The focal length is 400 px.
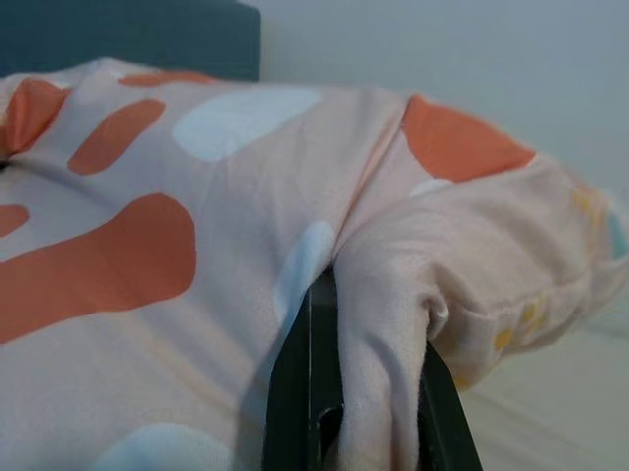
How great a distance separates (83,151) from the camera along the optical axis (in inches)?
6.41

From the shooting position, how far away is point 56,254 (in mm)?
126

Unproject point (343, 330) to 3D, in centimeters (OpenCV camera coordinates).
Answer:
(0.6, 1.9, 7.5)

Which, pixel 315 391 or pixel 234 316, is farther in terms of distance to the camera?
pixel 234 316

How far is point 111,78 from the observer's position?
0.189 m

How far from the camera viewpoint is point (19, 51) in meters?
0.342

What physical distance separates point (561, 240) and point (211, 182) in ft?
0.386

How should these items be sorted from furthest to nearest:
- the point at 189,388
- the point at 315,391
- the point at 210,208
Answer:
the point at 210,208
the point at 189,388
the point at 315,391

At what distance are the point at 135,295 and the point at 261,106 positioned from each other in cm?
7.9

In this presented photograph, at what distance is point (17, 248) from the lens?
0.432 feet

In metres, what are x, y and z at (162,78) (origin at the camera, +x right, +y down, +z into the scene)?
(-0.071, -0.071, 0.185)

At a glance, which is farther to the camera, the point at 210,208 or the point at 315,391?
the point at 210,208

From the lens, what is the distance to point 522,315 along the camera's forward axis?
110mm

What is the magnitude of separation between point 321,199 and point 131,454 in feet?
0.245

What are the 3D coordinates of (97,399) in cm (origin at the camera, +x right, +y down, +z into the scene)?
(-4.8, 3.8, 8.7)

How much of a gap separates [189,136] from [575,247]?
0.140 metres

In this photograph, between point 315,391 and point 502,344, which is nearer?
point 315,391

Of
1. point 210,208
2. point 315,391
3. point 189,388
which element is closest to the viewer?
point 315,391

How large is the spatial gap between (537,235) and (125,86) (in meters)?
0.181

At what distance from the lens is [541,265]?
5.03 inches

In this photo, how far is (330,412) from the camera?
2.52 inches

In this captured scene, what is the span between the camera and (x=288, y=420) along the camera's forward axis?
6.3 cm

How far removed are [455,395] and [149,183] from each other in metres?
0.113
